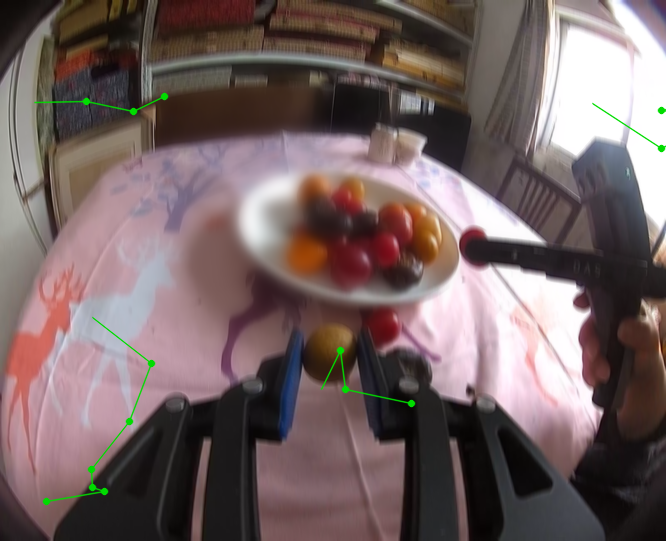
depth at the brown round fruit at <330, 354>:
11.0 centimeters
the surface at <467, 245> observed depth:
17.0 centimeters
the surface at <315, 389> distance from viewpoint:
17.0 centimeters
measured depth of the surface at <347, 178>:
37.8 centimeters
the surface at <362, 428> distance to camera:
15.0 centimeters
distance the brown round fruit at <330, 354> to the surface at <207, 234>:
23.8 centimeters
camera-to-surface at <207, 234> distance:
27.9 centimeters
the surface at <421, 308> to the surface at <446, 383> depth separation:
6.1 centimeters
